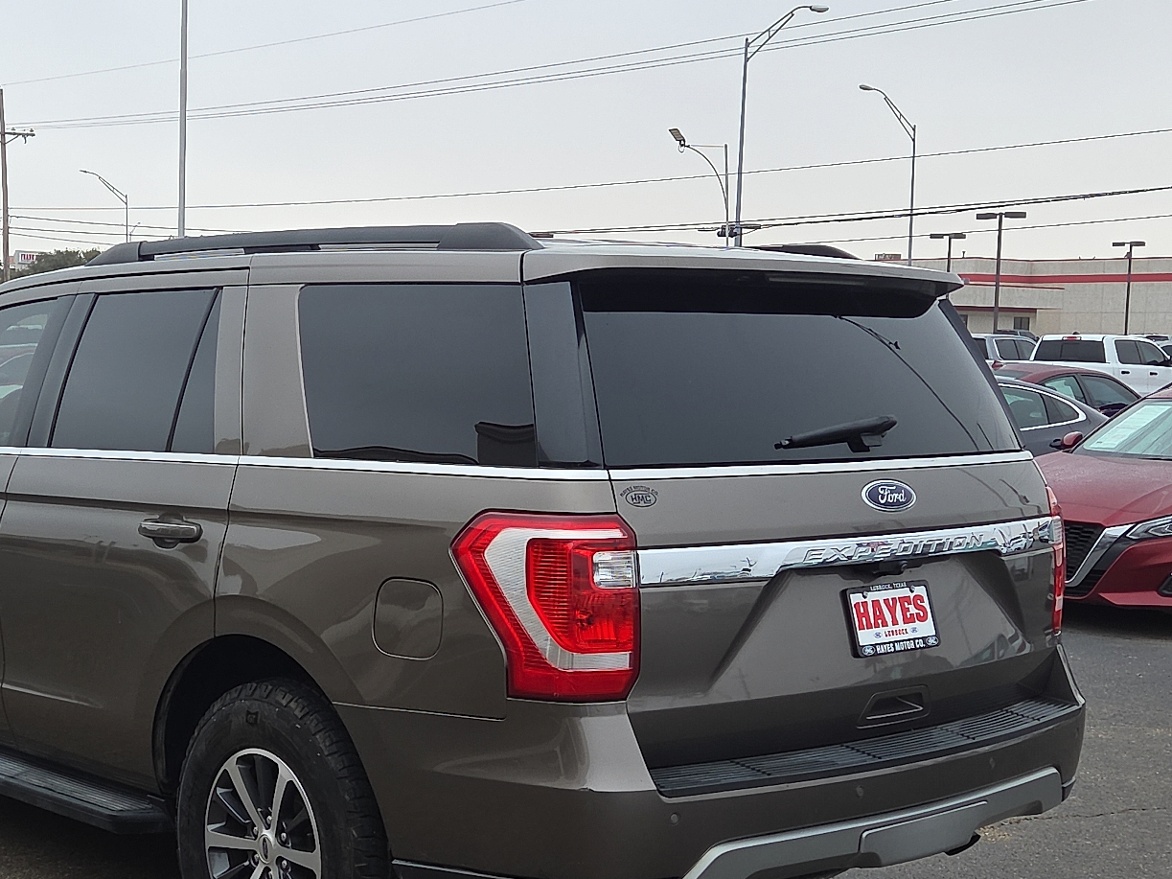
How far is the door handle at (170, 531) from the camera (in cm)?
468.1
